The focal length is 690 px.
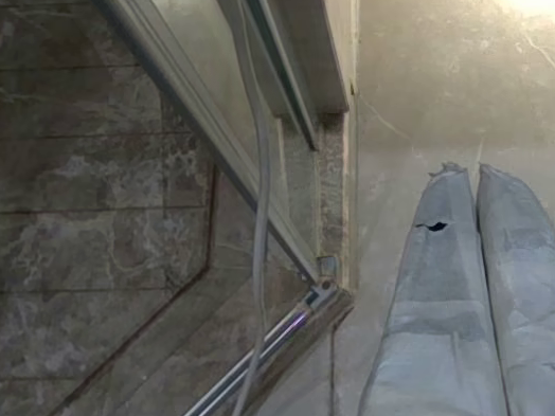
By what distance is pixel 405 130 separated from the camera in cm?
68.4

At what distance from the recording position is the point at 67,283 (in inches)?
26.42

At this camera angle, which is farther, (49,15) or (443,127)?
(49,15)

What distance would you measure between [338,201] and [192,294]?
0.16 m

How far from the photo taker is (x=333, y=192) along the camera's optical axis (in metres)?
0.64

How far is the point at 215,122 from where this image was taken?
0.33 metres

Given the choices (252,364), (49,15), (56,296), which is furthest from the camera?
(49,15)

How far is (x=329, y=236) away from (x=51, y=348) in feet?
0.87

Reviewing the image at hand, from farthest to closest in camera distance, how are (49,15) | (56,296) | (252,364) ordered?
1. (49,15)
2. (56,296)
3. (252,364)

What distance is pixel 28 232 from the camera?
699 mm

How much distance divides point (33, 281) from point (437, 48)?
0.46 m

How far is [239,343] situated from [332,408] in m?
0.10

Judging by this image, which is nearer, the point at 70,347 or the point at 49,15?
the point at 70,347

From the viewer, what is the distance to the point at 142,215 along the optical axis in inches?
26.99

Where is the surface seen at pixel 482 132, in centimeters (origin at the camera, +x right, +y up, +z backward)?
(20.8, 7.6, -66.7)

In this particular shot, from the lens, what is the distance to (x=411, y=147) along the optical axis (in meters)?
0.68

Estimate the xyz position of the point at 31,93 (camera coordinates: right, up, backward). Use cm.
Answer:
(-24.2, 11.5, -75.6)

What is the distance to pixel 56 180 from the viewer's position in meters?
0.71

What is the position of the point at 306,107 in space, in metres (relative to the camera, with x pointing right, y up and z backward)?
(0.028, 0.086, -0.595)

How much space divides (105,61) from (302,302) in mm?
339

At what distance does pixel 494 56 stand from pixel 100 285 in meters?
0.45

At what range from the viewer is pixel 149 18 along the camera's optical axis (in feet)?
0.83

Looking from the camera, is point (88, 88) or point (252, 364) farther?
point (88, 88)
